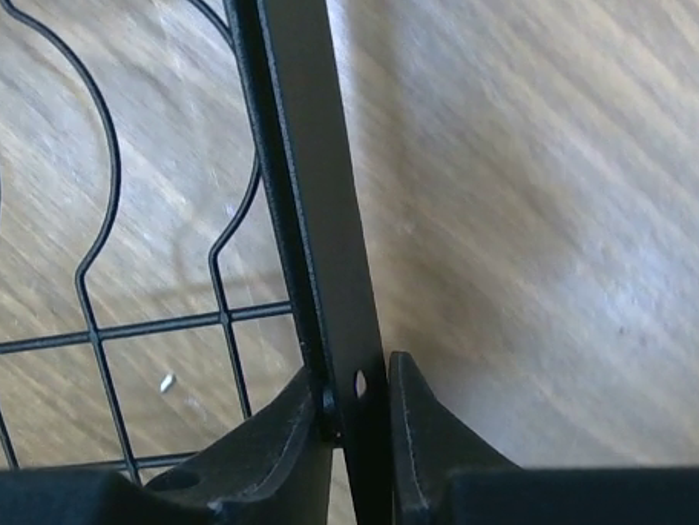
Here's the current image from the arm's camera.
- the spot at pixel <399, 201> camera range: 15.5 centimeters
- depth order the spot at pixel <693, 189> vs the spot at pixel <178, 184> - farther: The spot at pixel <178, 184>
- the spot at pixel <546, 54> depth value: 14.1 centimeters
